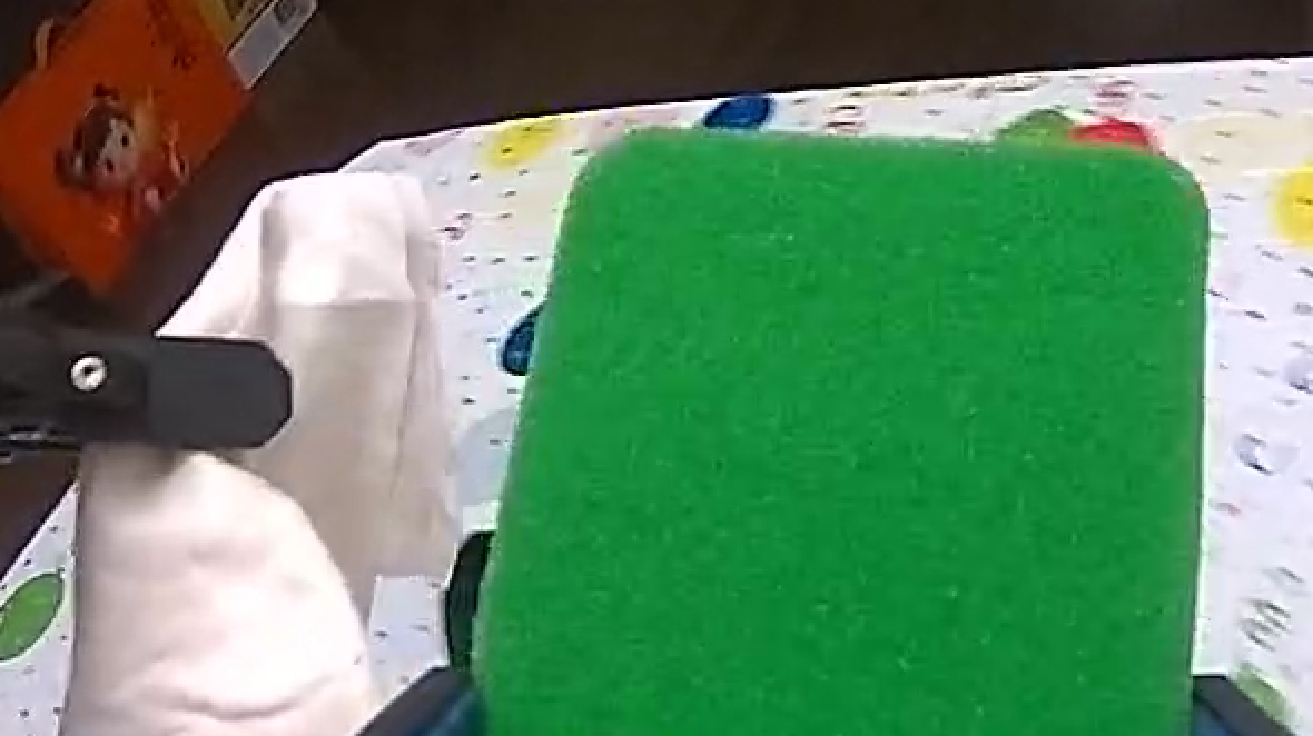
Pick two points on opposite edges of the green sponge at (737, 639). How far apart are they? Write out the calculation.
Actual size ≈ 6.1 cm
Endpoints: (478, 620), (1188, 674)
Size in pixels = √((1188 − 478)² + (674 − 620)²) = 712 px
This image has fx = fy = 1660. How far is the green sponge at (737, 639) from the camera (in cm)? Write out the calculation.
Depth = focal length × actual size ÷ size in pixels = 1660 × 6.1 ÷ 712 = 14.2 cm
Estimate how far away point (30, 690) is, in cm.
59.1
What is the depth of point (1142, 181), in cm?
15.6
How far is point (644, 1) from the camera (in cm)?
241.5
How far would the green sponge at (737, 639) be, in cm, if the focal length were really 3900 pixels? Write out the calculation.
Depth = focal length × actual size ÷ size in pixels = 3900 × 6.1 ÷ 712 = 33.4 cm
